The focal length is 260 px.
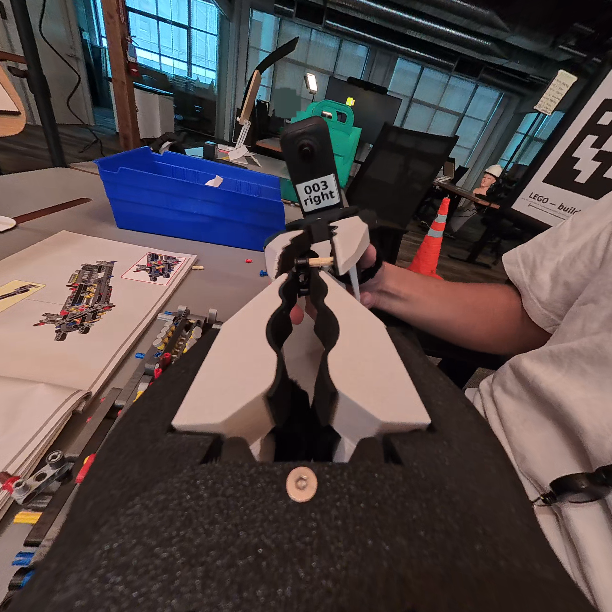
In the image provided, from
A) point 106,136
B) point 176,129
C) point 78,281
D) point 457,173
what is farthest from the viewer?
point 176,129

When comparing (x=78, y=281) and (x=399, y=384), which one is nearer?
(x=399, y=384)

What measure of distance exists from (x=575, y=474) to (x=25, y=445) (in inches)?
15.12

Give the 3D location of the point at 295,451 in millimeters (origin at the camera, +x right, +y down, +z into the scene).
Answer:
(-9, 118, 209)

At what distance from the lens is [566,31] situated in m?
3.501

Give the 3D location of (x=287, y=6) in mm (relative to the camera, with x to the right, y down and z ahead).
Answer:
(-355, -5688, 4883)

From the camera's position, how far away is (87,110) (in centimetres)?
415.0

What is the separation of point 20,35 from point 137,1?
284.88 inches

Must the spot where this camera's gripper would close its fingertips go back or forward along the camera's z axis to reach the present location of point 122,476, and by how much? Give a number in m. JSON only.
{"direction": "back", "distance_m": 0.098}

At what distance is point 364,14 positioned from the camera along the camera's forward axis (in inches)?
168.52

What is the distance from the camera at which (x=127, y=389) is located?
0.208 metres

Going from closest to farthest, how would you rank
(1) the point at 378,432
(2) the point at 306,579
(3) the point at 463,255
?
(2) the point at 306,579
(1) the point at 378,432
(3) the point at 463,255

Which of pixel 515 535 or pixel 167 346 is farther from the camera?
pixel 167 346

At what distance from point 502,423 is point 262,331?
11.96 inches

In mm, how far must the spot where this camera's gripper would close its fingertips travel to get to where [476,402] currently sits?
305

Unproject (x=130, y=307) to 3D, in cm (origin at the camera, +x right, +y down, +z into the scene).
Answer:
(-19.9, 0.2, 29.1)

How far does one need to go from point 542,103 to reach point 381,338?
162.22 inches

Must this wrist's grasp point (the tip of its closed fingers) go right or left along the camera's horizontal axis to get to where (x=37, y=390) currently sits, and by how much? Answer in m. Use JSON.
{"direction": "left", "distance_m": 0.195}

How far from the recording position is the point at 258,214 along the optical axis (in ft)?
1.444

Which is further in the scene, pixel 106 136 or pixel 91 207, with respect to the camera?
pixel 106 136

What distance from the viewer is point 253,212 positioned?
17.19 inches

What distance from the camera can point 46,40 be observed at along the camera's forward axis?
342.9 centimetres

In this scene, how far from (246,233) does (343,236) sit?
0.339m

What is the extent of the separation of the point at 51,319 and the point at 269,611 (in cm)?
32.6

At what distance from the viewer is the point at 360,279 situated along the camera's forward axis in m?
0.255

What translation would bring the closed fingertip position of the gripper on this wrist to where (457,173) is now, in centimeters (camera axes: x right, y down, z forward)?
(273.1, -237.8, 447.5)

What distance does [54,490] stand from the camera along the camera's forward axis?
0.506ft
